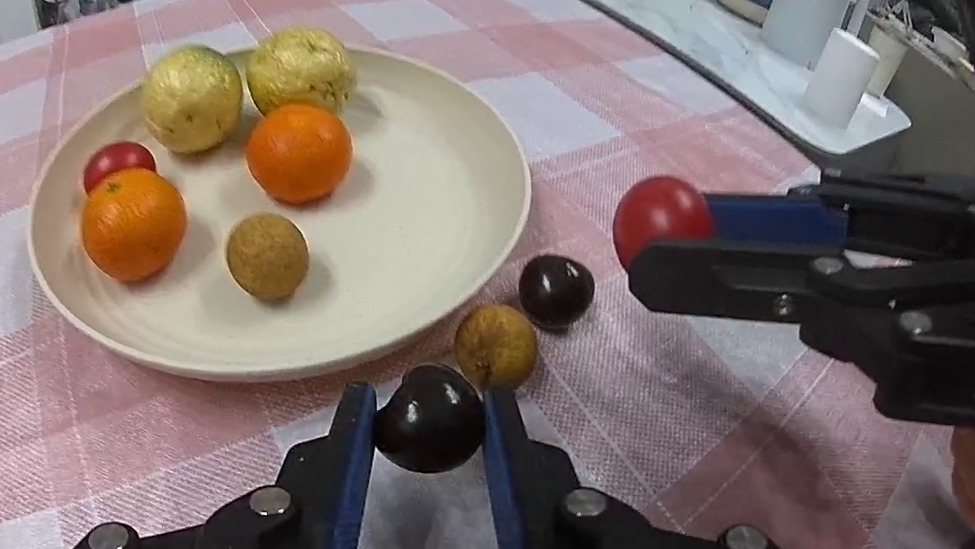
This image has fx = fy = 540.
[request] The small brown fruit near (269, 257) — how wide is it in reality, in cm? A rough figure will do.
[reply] Measured across, the small brown fruit near (269, 257) comes to 3 centimetres.
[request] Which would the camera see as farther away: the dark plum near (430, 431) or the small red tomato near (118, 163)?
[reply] Of the dark plum near (430, 431) and the small red tomato near (118, 163), the camera is farther from the small red tomato.
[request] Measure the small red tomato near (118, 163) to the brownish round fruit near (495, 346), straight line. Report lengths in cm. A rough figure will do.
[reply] The straight-line distance between the small red tomato near (118, 163) and the brownish round fruit near (495, 346) is 18 centimetres.
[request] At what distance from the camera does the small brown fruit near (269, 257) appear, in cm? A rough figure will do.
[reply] Measured from the camera, the small brown fruit near (269, 257) is 19 centimetres away.
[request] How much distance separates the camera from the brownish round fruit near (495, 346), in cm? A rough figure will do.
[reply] Looking through the camera, the brownish round fruit near (495, 346) is about 17 centimetres away.
